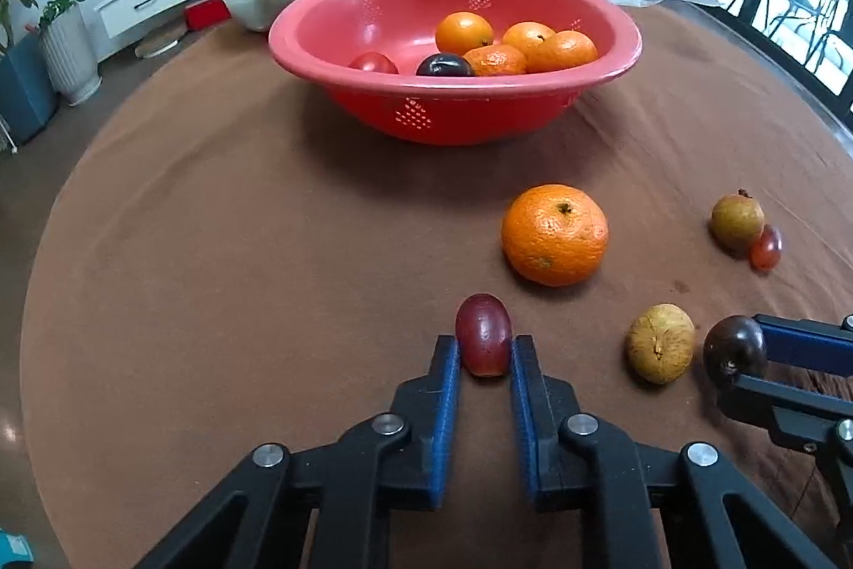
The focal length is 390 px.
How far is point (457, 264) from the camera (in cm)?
15.3
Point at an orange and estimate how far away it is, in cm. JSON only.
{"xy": [554, 233], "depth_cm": 13.1}
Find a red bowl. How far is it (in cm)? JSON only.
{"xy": [454, 116], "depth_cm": 15.3}
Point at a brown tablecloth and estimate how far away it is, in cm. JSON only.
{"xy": [242, 255], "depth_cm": 14.7}
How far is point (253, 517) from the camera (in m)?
0.048
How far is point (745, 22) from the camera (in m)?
1.741
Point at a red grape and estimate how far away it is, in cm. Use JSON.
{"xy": [484, 332], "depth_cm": 12.1}
